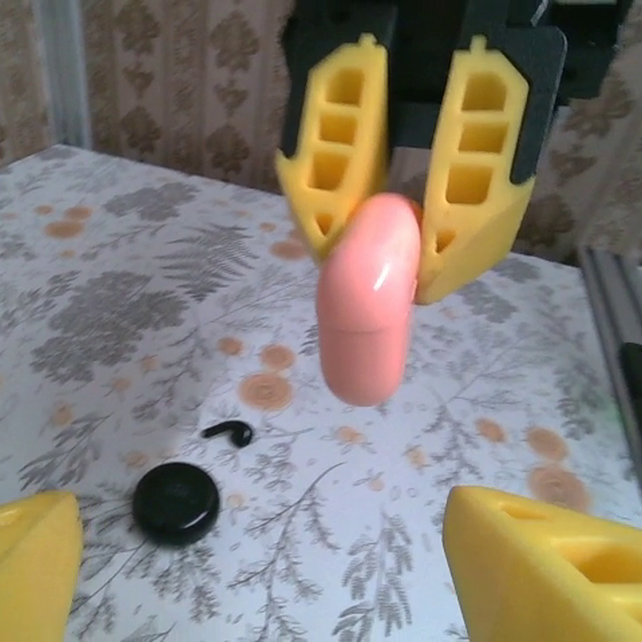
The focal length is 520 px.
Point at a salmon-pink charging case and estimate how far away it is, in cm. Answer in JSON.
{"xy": [369, 274], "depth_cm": 11.5}
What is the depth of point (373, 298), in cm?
11.4
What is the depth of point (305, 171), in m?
0.146
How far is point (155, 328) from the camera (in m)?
0.430
